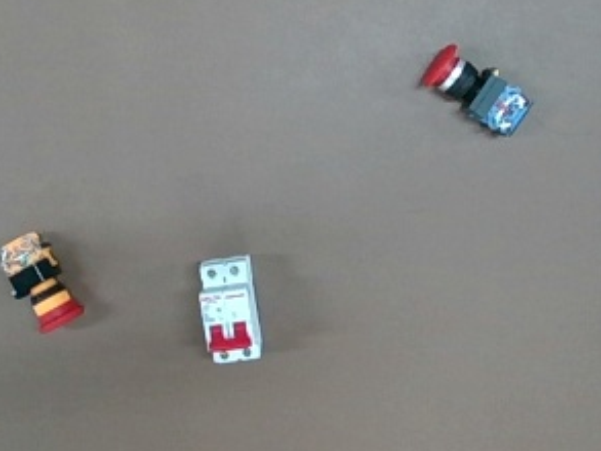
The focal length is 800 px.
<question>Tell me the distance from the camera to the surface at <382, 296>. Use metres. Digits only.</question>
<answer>0.643</answer>
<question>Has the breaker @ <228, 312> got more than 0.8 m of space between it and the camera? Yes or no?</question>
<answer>no</answer>
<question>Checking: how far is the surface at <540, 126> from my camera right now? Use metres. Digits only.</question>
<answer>0.623</answer>
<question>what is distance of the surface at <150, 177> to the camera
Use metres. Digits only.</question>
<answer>0.631</answer>
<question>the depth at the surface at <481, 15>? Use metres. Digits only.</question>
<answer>0.612</answer>
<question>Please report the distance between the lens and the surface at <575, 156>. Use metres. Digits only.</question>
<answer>0.626</answer>
